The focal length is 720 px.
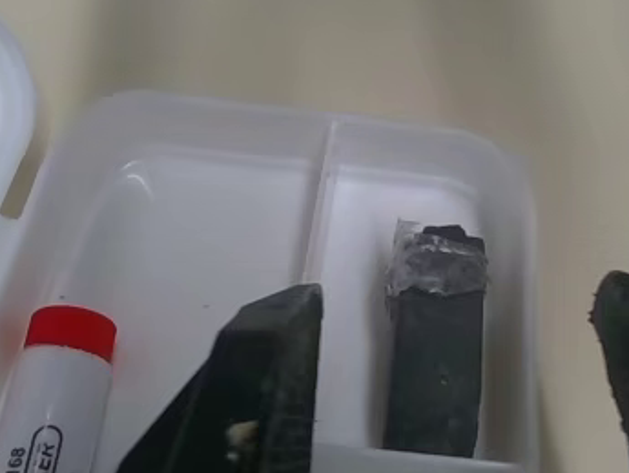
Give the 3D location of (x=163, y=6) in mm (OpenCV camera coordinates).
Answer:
(-36, -56, 181)

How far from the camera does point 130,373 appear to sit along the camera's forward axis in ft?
0.43

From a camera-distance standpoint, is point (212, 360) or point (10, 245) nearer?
point (212, 360)

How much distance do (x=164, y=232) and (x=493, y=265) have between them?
6.5 centimetres

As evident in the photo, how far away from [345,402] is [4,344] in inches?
2.35

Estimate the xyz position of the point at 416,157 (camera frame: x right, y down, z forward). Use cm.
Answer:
(2.2, -1.7, 15.6)

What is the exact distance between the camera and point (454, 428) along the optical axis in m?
0.12

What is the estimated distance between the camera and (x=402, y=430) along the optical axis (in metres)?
0.12

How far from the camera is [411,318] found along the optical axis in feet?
0.41

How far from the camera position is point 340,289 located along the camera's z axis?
0.455 feet

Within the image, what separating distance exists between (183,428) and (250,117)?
96mm

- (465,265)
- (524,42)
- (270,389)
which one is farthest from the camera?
(524,42)

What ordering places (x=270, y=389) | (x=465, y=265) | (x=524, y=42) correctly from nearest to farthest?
1. (x=270, y=389)
2. (x=465, y=265)
3. (x=524, y=42)

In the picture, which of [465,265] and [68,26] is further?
[68,26]

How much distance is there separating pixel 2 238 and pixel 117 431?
0.135 ft

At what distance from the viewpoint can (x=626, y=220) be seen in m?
0.15

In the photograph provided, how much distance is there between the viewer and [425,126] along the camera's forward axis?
159 mm

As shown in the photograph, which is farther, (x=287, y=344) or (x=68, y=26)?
(x=68, y=26)

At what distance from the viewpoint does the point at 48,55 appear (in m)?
0.17

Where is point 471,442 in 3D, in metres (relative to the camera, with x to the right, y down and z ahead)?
(0.026, 0.034, 0.117)

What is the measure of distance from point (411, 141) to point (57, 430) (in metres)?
0.09

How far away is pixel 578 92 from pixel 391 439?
3.87 inches

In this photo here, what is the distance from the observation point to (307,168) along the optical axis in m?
0.15
